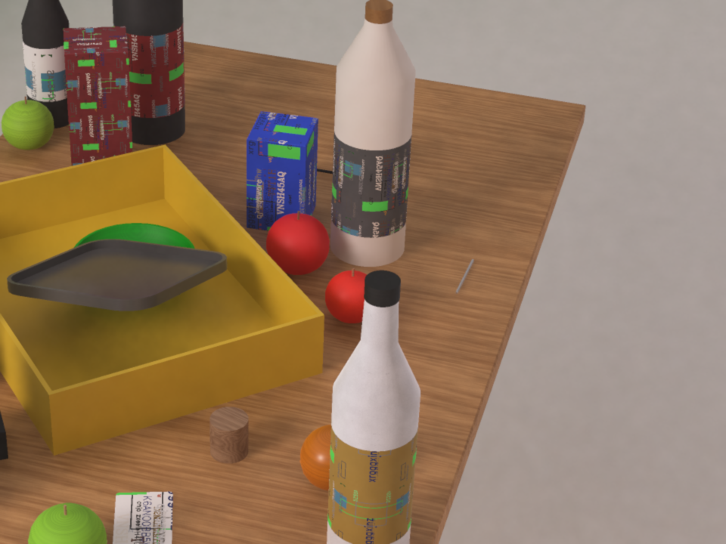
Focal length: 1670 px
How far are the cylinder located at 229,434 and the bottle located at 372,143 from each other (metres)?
0.41 meters
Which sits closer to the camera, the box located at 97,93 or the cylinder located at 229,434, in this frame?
the cylinder
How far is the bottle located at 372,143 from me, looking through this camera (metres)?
1.86 meters
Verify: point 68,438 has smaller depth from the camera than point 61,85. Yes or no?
yes
